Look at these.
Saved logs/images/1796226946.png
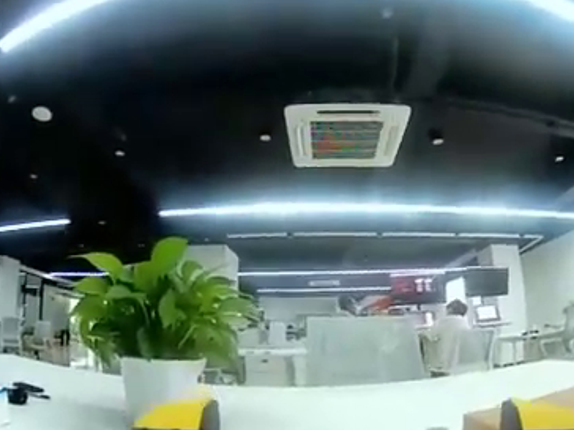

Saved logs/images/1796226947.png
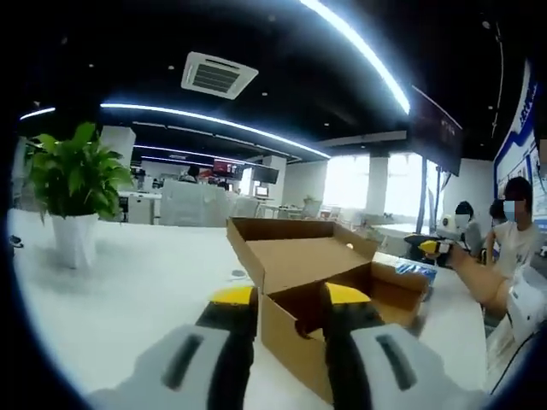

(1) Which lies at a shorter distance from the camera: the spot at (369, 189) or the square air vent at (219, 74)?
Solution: square air vent at (219, 74)
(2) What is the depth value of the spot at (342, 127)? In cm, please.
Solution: 378
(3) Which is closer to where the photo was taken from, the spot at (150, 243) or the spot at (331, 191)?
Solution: spot at (150, 243)
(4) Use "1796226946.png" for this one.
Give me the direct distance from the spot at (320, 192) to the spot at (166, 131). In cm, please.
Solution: 197
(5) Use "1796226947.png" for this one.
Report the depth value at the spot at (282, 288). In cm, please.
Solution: 22
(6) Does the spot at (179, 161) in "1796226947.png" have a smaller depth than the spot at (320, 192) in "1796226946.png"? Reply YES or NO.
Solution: NO.
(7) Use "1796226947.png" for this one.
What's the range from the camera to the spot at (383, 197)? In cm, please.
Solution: 420
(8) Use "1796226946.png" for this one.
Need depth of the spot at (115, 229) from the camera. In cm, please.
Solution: 470
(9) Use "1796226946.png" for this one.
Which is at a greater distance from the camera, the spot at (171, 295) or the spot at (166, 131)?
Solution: spot at (166, 131)
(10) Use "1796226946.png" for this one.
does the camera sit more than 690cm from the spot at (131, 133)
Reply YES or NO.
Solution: NO.
